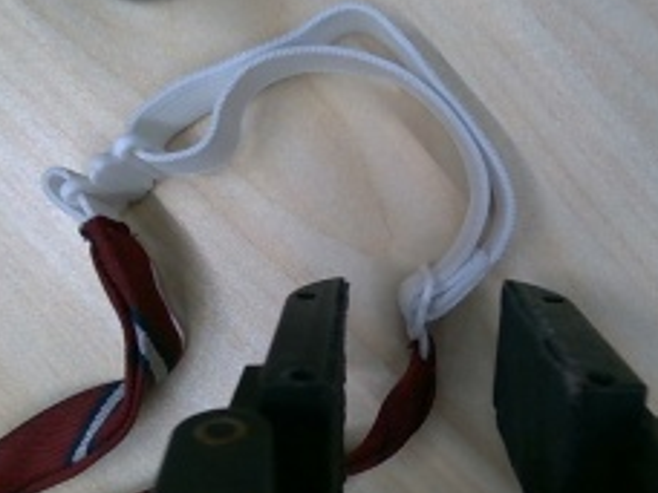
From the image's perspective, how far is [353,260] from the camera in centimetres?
12.0

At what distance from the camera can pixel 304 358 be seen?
0.245ft

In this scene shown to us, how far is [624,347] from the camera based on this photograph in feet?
0.377

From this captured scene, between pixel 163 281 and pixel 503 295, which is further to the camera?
pixel 163 281

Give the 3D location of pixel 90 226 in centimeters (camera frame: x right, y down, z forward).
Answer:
(-4.4, -0.4, 11.8)

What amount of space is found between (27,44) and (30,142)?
19 mm

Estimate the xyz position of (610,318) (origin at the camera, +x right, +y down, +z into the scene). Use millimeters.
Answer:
(53, 14, 115)

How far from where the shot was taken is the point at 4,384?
0.131 meters

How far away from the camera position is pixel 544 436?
0.247ft

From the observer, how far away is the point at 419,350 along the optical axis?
0.117 m

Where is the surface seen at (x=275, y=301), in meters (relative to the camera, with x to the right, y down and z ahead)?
(-0.010, 0.011, 0.123)

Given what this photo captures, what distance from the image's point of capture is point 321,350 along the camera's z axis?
0.249ft

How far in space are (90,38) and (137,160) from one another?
25mm

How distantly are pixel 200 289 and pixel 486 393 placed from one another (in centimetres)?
5.9

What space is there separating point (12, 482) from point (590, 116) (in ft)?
0.405

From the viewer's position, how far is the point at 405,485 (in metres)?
0.122

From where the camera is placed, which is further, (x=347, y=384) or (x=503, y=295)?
(x=347, y=384)

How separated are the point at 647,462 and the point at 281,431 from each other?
4.0 cm

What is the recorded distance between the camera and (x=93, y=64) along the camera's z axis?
0.125 m

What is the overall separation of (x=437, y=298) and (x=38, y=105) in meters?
0.086
